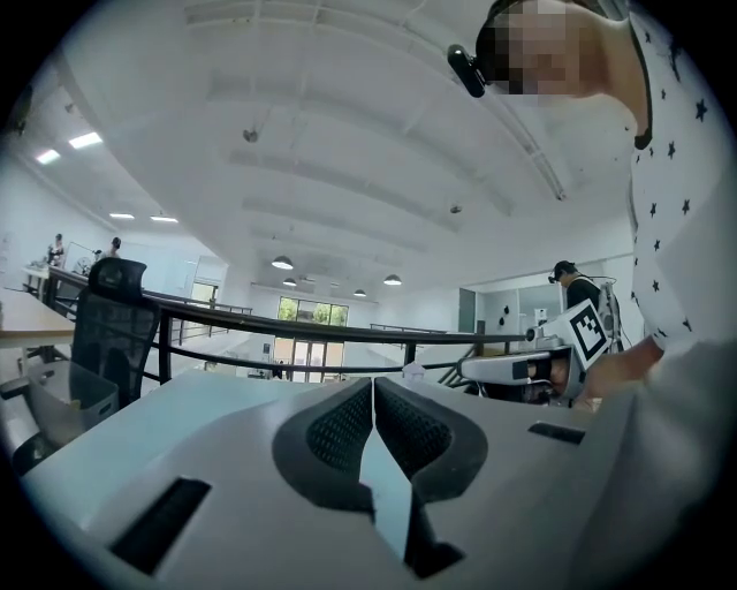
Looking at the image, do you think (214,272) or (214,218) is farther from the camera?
(214,272)

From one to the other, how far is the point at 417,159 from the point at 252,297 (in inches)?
243.82

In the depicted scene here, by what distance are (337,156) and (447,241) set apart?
349.0cm

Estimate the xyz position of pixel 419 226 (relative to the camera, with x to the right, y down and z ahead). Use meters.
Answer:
(1.239, -1.653, 4.047)

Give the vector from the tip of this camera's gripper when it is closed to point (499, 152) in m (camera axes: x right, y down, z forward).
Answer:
(1.835, -2.056, 1.606)

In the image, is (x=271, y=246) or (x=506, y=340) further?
(x=271, y=246)

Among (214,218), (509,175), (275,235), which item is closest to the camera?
(509,175)

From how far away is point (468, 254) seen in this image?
162.66 inches

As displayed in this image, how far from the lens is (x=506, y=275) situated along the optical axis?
125.41 inches

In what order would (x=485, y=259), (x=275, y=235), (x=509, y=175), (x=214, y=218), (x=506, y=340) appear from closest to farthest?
(x=506, y=340), (x=509, y=175), (x=214, y=218), (x=485, y=259), (x=275, y=235)

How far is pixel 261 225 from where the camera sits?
412.2cm

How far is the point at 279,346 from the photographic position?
660.1 cm

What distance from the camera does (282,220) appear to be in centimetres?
400.1

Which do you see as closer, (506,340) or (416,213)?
(506,340)

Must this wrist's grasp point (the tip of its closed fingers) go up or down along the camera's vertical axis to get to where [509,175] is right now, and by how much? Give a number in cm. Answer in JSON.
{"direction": "up", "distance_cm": 195.0}

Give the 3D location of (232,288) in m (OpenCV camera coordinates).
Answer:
(-3.957, -0.133, 4.252)

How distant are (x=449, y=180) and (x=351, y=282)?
4637 millimetres

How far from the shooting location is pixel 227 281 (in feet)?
12.91

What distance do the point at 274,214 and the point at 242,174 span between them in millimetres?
1223

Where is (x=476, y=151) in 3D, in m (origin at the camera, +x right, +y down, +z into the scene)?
(1.523, -2.029, 1.839)

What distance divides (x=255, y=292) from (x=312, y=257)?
94.78 inches

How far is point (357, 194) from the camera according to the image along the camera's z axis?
10.585 feet

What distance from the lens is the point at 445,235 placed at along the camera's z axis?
421.8 centimetres

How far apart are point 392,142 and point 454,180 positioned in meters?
1.28

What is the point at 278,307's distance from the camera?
566.2 centimetres

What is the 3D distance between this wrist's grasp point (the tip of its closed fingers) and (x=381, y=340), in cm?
90.4

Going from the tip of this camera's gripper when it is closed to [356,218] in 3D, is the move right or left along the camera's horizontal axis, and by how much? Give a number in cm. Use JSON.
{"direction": "left", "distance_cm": 32.5}
